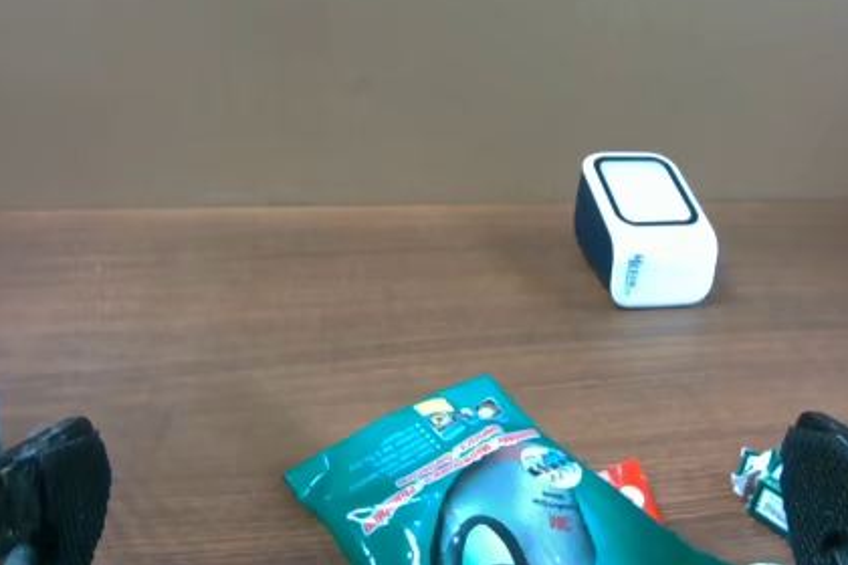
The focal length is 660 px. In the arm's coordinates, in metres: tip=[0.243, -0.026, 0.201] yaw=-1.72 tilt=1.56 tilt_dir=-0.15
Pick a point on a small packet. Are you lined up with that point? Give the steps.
Small packet: pixel (453, 499)
Going straight down, the gripper lands: below the picture
Offset right in the picture: about 0.014 m
Offset up in the picture: about 0.150 m
Picture right, in the arm's axes = (cos(yaw), sin(yaw)) = (cos(-1.72), sin(-1.72)) = (-0.149, -0.989)
Picture up, in the arm's axes = (-sin(yaw), cos(yaw)) = (0.989, -0.149)
Move = offset right * picture right + offset up * picture up = 0.014 * (-0.149, -0.989) + 0.150 * (0.989, -0.149) = (0.146, -0.036) m
New position = tip + move = (0.243, -0.026) + (0.146, -0.036) = (0.389, -0.062) m
Distance to move = sqrt(0.146^2 + (-0.036)^2) = 0.150 m
Lined up (within 0.02 m)? 0.150 >= 0.02, so no
